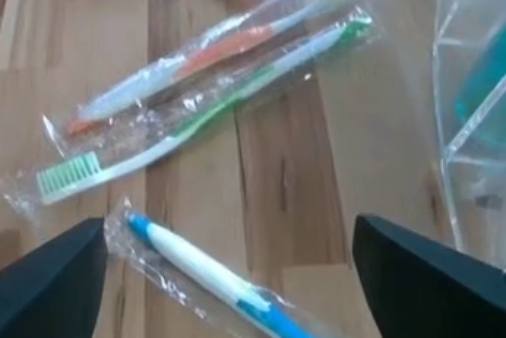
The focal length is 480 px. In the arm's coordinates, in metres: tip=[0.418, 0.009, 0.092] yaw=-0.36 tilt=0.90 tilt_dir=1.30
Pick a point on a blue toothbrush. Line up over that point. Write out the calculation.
Blue toothbrush: at (237, 293)
Spot straight below the gripper: (246, 315)
Error right in the image: about -0.003 m
Error up in the image: about 0.008 m
Image right, in the arm's axes = (cos(yaw), sin(yaw)) = (cos(-0.36), sin(-0.36)) = (0.936, -0.352)
Image up, in the arm's axes = (-sin(yaw), cos(yaw)) = (0.352, 0.936)
Move = error right * image right + error up * image up = -0.003 * (0.936, -0.352) + 0.008 * (0.352, 0.936) = (0.000, 0.009) m
Target = tip + move = (0.418, 0.009) + (0.000, 0.009) = (0.418, 0.018) m
Length of the move = sqrt(0.000^2 + 0.009^2) = 0.009 m
Lined up already (within 0.02 m)? 0.009 < 0.02, so yes
